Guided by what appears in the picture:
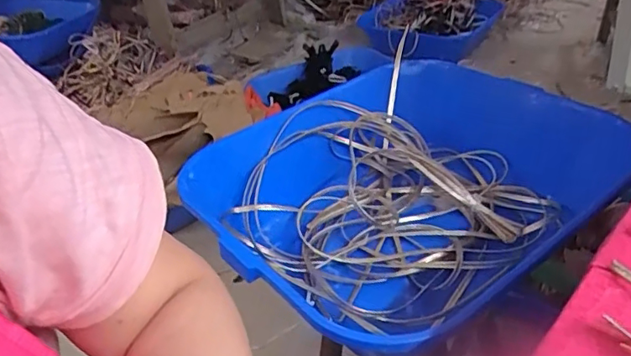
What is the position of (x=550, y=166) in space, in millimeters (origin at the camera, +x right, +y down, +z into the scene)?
(446, -21, 1048)

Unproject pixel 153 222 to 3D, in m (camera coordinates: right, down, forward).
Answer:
(-0.081, 0.022, 0.276)

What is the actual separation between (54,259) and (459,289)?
2.170 feet

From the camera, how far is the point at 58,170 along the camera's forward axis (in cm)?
23.2

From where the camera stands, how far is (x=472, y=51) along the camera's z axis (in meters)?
2.78

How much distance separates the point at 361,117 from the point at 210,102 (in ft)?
3.37

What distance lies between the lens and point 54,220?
9.13 inches

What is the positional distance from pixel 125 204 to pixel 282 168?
0.86 metres

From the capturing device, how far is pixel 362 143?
3.508ft

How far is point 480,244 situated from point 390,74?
457mm

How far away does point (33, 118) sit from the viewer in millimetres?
226

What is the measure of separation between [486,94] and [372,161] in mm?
249

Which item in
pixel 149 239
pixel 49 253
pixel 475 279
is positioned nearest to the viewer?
pixel 49 253

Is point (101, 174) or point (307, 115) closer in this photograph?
point (101, 174)

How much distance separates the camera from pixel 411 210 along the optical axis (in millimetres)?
973

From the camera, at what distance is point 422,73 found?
115.3cm

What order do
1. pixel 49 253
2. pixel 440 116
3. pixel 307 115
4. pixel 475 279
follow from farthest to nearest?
pixel 440 116 > pixel 307 115 > pixel 475 279 > pixel 49 253

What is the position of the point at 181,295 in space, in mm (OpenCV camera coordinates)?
(-71, 63, 295)

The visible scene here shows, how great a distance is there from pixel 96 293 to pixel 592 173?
945 mm

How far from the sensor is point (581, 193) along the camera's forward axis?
103.9 cm

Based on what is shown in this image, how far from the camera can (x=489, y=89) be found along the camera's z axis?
1032 mm

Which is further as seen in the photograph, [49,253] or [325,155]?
[325,155]

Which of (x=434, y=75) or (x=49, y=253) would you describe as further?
(x=434, y=75)
